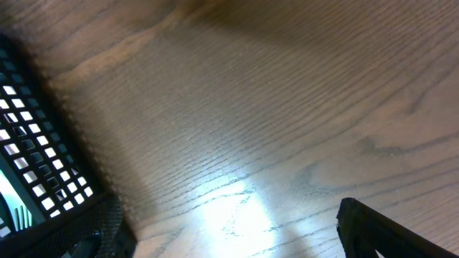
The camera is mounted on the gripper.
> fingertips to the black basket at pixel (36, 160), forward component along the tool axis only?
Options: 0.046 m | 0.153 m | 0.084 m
0.084 m
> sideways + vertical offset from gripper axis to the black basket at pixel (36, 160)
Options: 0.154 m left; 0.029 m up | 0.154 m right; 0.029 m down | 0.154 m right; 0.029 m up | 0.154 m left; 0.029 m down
0.154 m left; 0.029 m down
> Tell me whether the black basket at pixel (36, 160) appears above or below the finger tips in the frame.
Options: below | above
above
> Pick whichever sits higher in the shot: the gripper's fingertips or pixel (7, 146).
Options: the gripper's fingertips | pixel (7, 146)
pixel (7, 146)
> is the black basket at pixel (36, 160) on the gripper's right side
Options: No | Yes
No
